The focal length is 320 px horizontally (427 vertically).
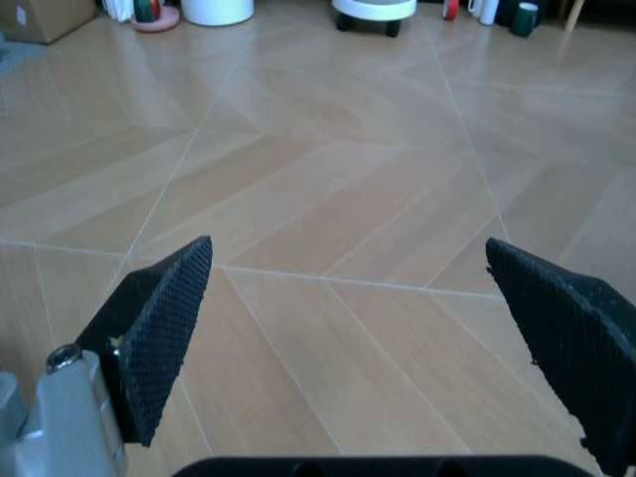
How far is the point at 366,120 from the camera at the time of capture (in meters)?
1.000

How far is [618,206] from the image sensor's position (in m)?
0.791

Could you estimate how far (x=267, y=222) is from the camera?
0.723 m

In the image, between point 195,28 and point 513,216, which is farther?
point 195,28

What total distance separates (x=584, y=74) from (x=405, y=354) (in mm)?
1321

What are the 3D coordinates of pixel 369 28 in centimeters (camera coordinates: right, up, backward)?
(25.2, 75.3, -151.7)

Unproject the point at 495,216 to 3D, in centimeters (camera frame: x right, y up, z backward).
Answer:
(42.3, 4.3, -75.5)

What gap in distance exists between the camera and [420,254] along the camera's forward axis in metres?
0.677

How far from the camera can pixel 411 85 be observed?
115.6 centimetres

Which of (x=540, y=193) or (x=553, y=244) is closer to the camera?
(x=553, y=244)

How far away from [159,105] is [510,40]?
4.954 feet

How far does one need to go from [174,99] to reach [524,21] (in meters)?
1.530

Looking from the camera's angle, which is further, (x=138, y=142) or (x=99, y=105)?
(x=99, y=105)

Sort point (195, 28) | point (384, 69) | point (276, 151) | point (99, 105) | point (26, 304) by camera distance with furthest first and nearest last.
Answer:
point (195, 28) > point (384, 69) > point (99, 105) > point (276, 151) > point (26, 304)

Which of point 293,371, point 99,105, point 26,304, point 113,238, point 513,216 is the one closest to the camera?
point 293,371

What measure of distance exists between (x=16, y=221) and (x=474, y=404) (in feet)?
3.163

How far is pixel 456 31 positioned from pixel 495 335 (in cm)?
133.2

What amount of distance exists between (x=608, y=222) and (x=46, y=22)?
6.435ft

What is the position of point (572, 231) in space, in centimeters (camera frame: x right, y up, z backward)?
(59.4, 1.6, -73.5)

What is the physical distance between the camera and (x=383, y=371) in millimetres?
524

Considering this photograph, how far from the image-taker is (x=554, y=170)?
2.854 feet

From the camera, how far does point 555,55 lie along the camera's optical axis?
4.478 ft

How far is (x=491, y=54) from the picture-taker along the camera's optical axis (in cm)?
136.3
